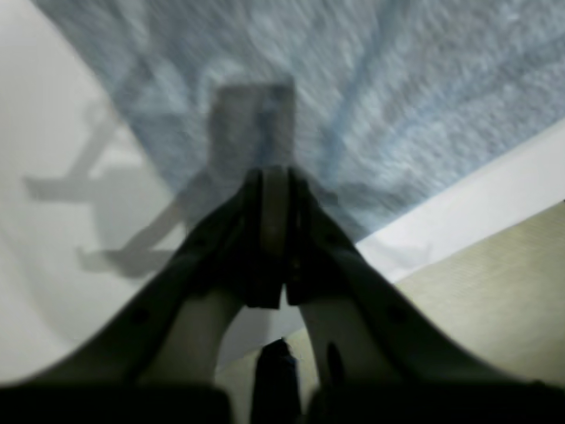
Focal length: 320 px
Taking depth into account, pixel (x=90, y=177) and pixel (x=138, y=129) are 3.3 centimetres apart.
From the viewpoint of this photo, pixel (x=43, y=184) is 14.2 centimetres away.
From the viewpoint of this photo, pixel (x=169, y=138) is 13.8 centimetres away.
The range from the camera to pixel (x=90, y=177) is 14.2 centimetres.
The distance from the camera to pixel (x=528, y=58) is 13.8 centimetres.
